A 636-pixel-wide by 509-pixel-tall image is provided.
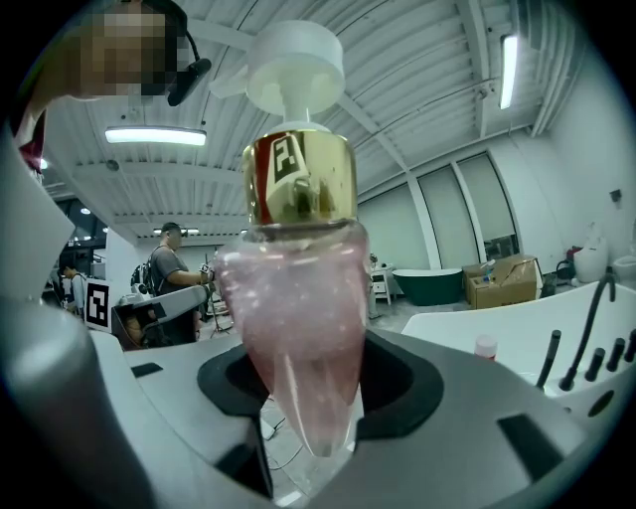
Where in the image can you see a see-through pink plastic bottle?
[299,309]

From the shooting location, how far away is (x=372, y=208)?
393.2 centimetres

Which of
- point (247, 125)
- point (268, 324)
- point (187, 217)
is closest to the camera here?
point (268, 324)

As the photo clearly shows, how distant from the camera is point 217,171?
2.10 metres

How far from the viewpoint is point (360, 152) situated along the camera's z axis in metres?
2.51

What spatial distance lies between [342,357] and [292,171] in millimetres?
109

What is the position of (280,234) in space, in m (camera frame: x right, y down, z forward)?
(-0.020, -0.010, 0.078)

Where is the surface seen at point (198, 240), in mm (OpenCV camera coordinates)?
(-4493, -483, 4679)

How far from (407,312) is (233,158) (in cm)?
401.6

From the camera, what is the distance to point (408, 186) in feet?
10.27

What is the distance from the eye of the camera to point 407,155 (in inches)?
102.43

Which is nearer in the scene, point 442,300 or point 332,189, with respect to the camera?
point 332,189

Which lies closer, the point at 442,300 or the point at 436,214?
the point at 442,300

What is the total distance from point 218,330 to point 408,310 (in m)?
4.03

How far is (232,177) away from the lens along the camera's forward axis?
7.555 feet

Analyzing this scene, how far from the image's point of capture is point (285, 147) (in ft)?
0.24

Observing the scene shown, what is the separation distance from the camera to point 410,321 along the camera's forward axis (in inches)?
34.71

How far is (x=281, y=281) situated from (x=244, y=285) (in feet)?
0.07
